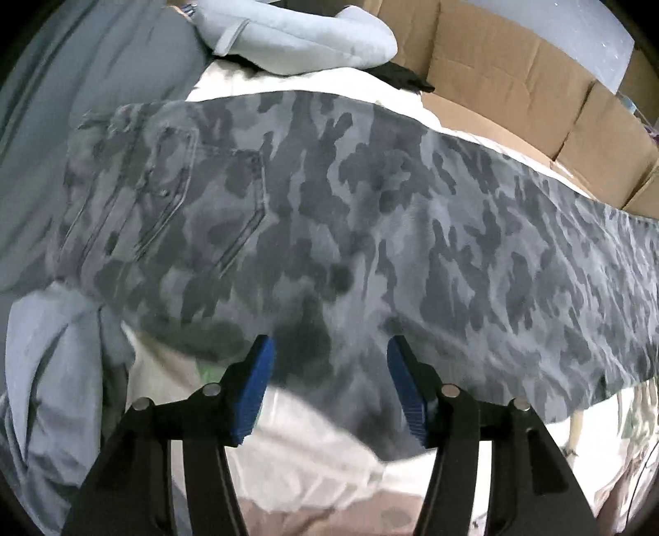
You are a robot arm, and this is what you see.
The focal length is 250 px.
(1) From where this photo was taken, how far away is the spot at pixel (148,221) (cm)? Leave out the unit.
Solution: 17.2
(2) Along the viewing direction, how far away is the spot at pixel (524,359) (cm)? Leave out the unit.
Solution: 16.8
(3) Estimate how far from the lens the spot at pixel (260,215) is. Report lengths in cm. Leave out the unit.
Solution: 19.2
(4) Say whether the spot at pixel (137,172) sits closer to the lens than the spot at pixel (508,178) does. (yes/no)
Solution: Yes.
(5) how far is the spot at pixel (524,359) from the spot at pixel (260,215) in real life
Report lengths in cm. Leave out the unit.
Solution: 26.1
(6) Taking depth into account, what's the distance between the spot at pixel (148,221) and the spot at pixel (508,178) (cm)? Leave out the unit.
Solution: 36.7
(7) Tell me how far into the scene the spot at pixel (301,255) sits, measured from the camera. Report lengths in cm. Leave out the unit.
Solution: 19.1
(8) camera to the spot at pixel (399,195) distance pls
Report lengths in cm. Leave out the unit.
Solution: 20.3
